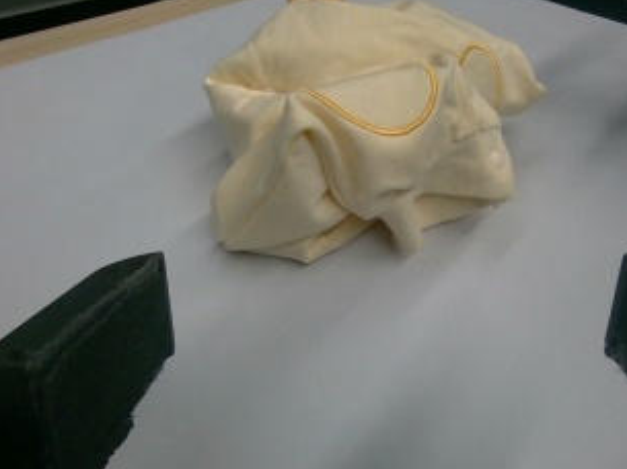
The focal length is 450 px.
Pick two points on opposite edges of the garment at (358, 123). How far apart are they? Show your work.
Physical span ≈ 16.5 cm
Edges: (224, 132), (511, 113)
Span in the image = √((511 − 224)² + (132 − 113)²) = 288 px
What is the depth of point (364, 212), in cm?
19.5
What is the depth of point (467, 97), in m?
0.203
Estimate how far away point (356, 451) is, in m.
0.163
